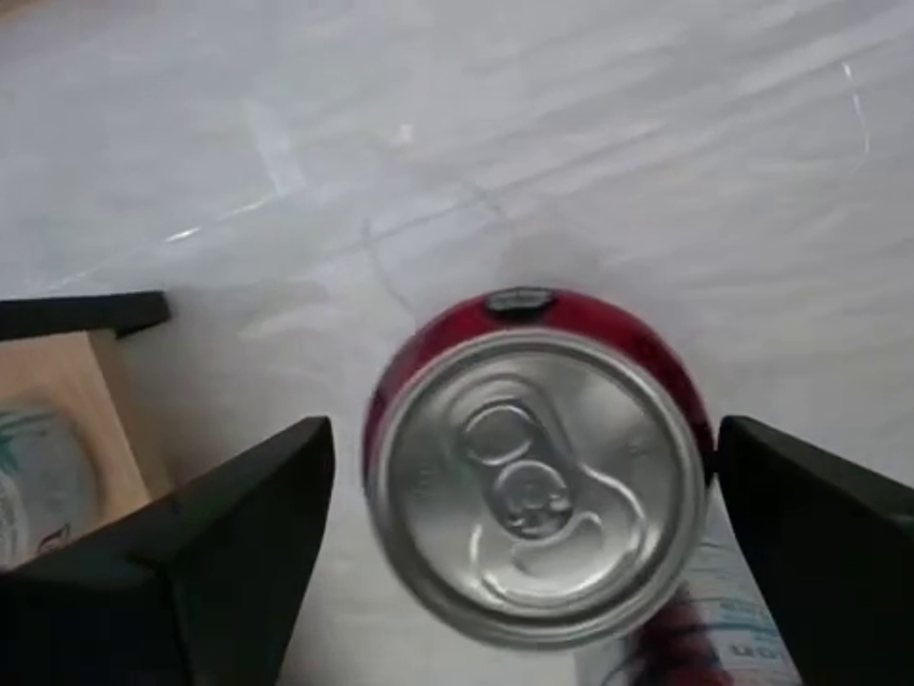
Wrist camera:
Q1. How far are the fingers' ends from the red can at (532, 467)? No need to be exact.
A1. ~1 in.

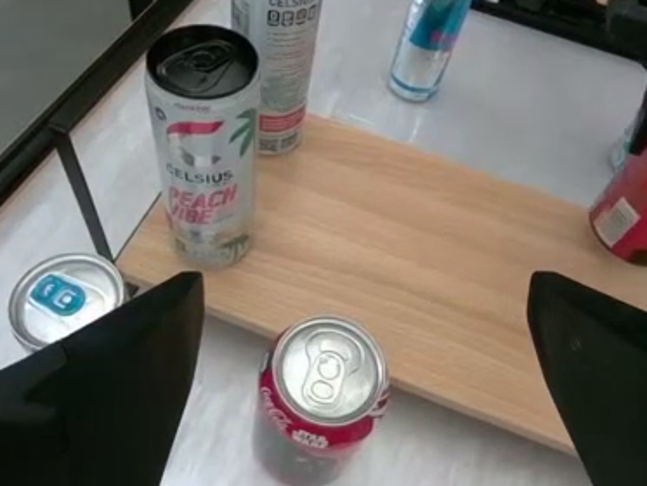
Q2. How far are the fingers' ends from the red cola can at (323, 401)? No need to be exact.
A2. ~7 in.

